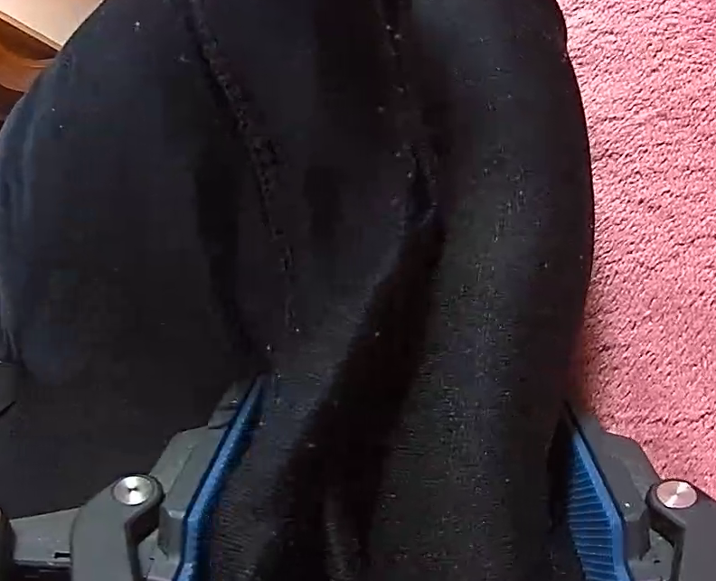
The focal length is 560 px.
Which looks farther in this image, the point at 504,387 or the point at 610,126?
the point at 610,126

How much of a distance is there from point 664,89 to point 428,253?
0.069 meters

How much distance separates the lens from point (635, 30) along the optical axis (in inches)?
4.42

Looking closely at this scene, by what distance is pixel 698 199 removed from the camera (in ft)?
0.319

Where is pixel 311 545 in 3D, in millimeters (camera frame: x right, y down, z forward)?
(-9, 46, 94)

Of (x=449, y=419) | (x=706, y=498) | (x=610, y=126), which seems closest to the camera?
(x=706, y=498)

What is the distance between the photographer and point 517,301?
0.088 meters

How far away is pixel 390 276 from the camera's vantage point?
9.3cm

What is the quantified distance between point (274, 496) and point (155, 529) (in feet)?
0.074

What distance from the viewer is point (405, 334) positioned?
0.312ft

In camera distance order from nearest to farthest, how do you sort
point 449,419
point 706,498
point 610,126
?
1. point 706,498
2. point 449,419
3. point 610,126

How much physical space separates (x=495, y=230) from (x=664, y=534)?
5.6cm

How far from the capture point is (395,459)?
0.094 meters

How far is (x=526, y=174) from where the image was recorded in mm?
91

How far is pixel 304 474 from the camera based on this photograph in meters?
0.092

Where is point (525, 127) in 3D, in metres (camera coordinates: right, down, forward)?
(0.029, -0.028, 0.092)

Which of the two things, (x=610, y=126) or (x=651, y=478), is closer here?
(x=651, y=478)

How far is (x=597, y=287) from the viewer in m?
0.108

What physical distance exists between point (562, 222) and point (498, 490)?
46mm

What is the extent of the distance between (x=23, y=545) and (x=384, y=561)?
0.061 m

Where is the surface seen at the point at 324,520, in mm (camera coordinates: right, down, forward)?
(-7, 41, 95)

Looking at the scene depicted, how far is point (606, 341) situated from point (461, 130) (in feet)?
0.166

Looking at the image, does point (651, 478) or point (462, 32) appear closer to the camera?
point (651, 478)
